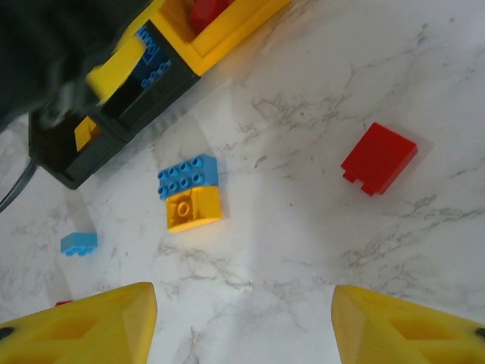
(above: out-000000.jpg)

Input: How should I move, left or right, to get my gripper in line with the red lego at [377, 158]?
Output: right
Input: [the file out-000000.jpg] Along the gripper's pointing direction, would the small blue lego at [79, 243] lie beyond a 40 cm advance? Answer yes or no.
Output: No
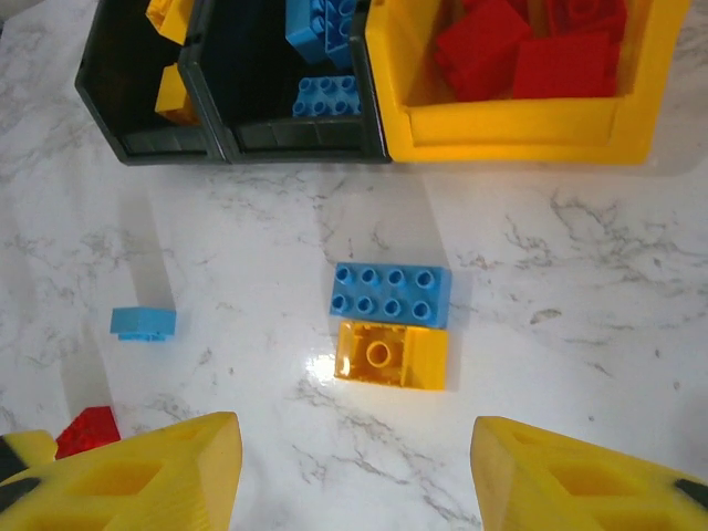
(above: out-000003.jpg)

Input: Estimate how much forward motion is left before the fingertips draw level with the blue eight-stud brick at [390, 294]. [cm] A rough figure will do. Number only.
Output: 14
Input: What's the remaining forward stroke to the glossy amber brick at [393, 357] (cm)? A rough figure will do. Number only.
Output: 12
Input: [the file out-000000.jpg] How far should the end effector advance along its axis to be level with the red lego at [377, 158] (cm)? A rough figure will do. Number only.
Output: 12
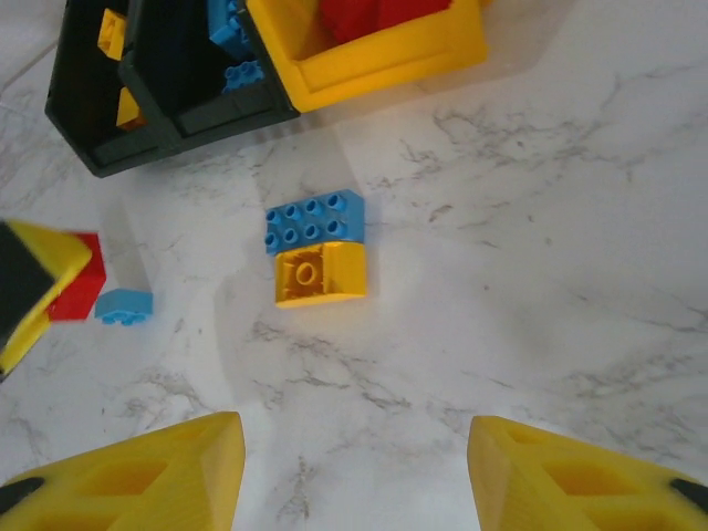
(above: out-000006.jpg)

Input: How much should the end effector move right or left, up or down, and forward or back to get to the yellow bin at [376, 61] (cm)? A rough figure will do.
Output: 1 to the right; 8 up; 20 forward
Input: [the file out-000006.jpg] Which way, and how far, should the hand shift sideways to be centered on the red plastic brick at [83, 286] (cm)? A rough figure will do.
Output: 15 to the left
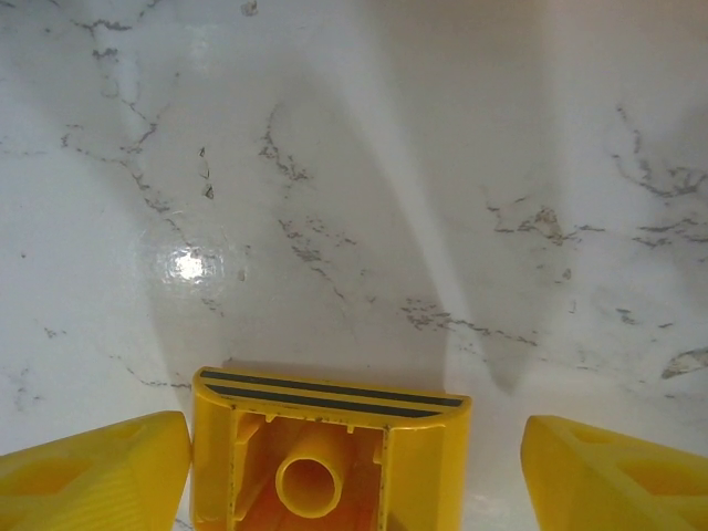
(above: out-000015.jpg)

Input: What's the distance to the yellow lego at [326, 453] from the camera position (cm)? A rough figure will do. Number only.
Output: 8
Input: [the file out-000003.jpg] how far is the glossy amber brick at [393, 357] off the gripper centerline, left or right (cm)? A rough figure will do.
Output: 2 to the right
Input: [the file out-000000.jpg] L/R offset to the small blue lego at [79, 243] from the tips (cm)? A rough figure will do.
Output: 21 to the left
